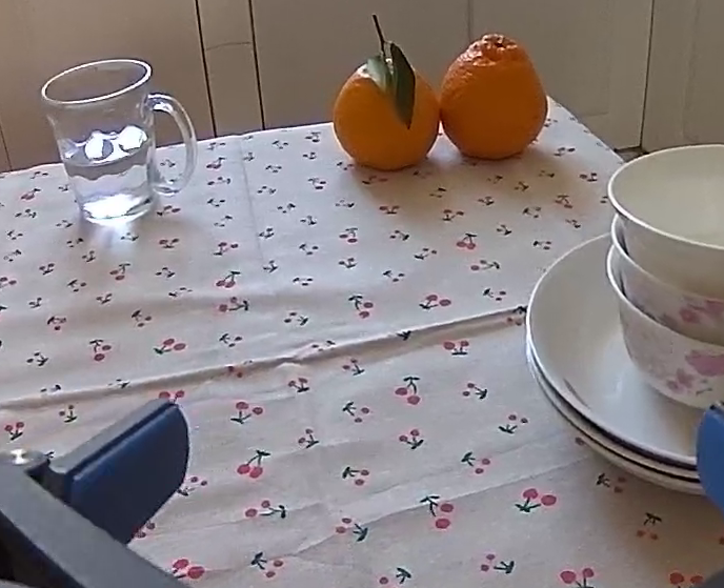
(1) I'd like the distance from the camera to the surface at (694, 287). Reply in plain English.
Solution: The surface at (694, 287) has a depth from the camera of 0.275 metres.
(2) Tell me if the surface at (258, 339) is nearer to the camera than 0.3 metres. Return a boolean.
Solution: False
